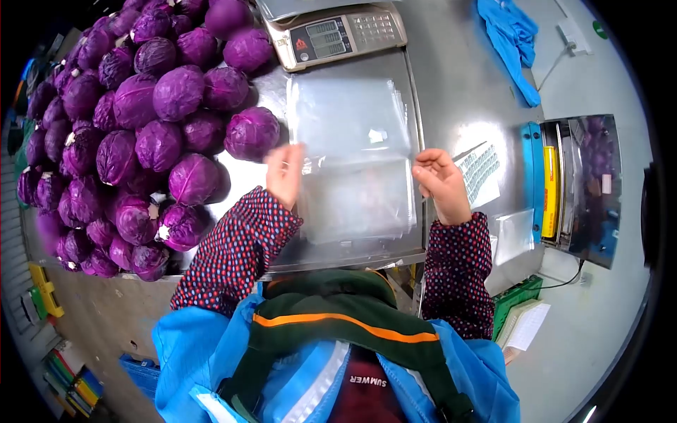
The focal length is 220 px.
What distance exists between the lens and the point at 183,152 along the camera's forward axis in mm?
369

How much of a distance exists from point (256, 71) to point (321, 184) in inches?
13.23

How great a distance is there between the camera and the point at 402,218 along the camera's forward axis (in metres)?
0.51

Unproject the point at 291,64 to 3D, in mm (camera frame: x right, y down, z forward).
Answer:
(-79, -348, 397)

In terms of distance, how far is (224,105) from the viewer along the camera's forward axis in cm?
36.8

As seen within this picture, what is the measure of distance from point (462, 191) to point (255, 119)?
1.183 ft

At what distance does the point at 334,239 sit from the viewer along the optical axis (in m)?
0.50

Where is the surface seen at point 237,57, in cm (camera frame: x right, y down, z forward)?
(-19.3, -34.8, 34.5)

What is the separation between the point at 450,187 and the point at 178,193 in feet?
1.57

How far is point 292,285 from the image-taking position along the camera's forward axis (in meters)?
0.41

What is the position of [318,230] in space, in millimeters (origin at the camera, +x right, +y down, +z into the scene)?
(-17, 28, 496)

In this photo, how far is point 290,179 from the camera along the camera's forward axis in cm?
33.2

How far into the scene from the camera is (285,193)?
13.00 inches

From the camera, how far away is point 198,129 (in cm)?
35.5

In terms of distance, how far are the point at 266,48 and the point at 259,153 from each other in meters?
0.25

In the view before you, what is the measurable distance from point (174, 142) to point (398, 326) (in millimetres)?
481

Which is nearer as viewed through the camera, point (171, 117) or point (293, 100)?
point (171, 117)

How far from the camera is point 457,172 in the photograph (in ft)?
0.87

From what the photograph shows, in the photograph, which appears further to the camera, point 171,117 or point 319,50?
point 319,50

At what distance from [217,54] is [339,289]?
63.3 centimetres
